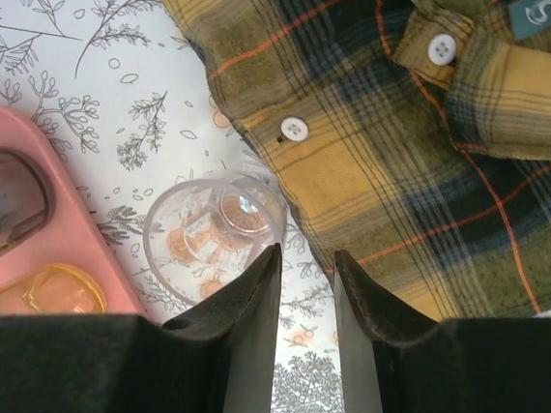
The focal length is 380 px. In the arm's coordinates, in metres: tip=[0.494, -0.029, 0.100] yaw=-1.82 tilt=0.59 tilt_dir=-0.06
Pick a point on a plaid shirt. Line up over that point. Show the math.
Plaid shirt: at (435, 170)
Where the gripper would land: (318, 221)
Error right in the image ≈ 0.053 m
Error up in the image ≈ 0.028 m
Image right, in the arm's axes = (cos(yaw), sin(yaw)) = (cos(-1.82), sin(-1.82)) = (-0.247, -0.969)
Image up, in the arm's axes = (-sin(yaw), cos(yaw)) = (0.969, -0.247)
Move = error right · image right + error up · image up = 0.053 · (-0.247, -0.969) + 0.028 · (0.969, -0.247) = (0.014, -0.058) m
New position = tip + move = (0.494, -0.029) + (0.014, -0.058) = (0.508, -0.087) m
Length of the move = √(0.014² + (-0.058)²) = 0.060 m
Lined up already (within 0.02 m)? 0.060 ≥ 0.02, so no
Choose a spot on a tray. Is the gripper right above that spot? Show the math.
Tray: at (78, 220)
Where the gripper would land: (318, 221)
Error right in the image ≈ -0.160 m
Error up in the image ≈ -0.018 m
Image right, in the arm's axes = (cos(yaw), sin(yaw)) = (cos(-1.82), sin(-1.82)) = (-0.247, -0.969)
Image up, in the arm's axes = (-sin(yaw), cos(yaw)) = (0.969, -0.247)
Move = error right · image right + error up · image up = -0.160 · (-0.247, -0.969) + (-0.018) · (0.969, -0.247) = (0.022, 0.159) m
New position = tip + move = (0.494, -0.029) + (0.022, 0.159) = (0.516, 0.130) m
Length of the move = √(0.022² + 0.159²) = 0.161 m
Lined up (within 0.02 m)? 0.161 ≥ 0.02, so no
